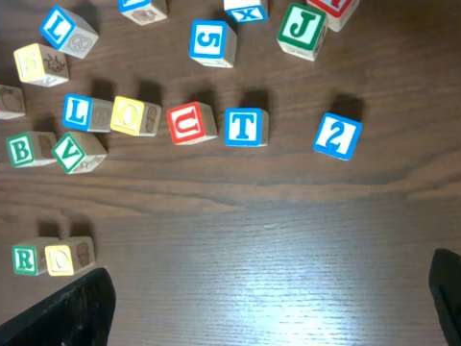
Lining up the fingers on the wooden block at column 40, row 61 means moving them 20.8 centimetres left and 4.5 centimetres up.
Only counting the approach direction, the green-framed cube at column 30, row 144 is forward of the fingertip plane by 21.0 centimetres.
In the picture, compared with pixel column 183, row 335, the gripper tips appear higher.
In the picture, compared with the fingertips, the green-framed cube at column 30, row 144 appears higher.
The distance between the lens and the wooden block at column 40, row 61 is 28.9 centimetres.
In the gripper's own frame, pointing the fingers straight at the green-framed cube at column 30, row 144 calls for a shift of 22.6 centimetres left and 2.9 centimetres down.
